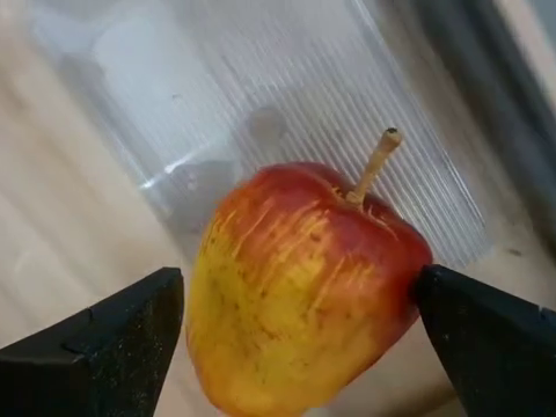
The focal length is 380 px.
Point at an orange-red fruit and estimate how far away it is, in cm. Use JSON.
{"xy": [301, 289], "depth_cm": 8.7}
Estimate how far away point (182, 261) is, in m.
0.18
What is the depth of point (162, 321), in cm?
8.8
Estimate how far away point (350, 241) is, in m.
0.09
